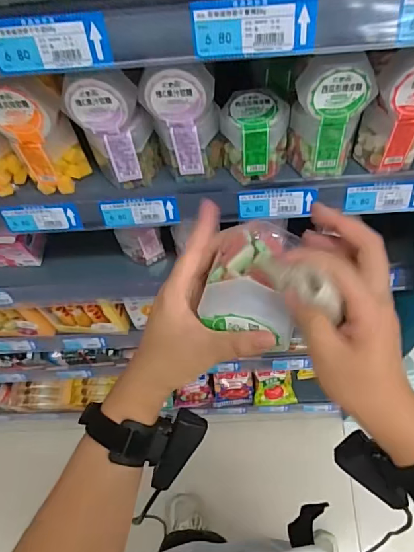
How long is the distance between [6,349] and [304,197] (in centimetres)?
80.7

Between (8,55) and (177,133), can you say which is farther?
(177,133)

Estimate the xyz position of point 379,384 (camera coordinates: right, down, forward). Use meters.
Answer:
(0.121, 0.076, 0.296)

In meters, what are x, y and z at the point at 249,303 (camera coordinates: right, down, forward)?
(0.032, 0.021, 0.325)

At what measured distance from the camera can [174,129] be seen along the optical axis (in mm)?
504

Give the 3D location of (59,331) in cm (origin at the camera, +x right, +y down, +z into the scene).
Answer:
(-33.2, 12.8, 99.7)

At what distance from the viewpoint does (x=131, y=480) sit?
369mm

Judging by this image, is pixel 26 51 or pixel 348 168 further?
pixel 348 168

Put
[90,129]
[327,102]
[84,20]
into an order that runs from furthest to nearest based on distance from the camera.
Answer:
[90,129] → [327,102] → [84,20]

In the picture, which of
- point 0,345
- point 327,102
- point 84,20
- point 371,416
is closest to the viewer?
point 371,416

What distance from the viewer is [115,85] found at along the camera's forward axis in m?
0.458

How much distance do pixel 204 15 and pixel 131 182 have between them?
0.786ft

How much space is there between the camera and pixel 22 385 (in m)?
1.433

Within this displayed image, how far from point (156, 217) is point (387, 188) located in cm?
29.7

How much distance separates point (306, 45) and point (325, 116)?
0.106 m

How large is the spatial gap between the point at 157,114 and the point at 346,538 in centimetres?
131.8

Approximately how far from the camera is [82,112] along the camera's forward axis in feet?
1.579

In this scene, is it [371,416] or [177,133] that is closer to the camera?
[371,416]

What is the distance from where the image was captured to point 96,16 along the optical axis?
0.370 m

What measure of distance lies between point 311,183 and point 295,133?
6.4 cm

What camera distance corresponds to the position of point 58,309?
931mm

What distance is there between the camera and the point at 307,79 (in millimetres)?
446

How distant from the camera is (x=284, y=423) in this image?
1.376 m
